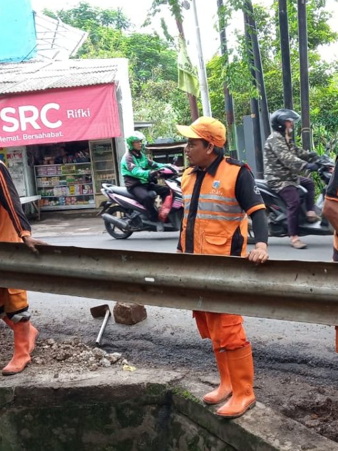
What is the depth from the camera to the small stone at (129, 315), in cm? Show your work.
Edge pixels: (112, 312), (147, 316)
Physical span across the view ≈ 28.8 cm
Apparent span = √((147 - 112)² + (316 - 312)²) = 35 px
Focal length ≈ 590 px
Distance from the camera = focal length · physical span / apparent span = 590 · 28.8 / 35 = 485.5 cm
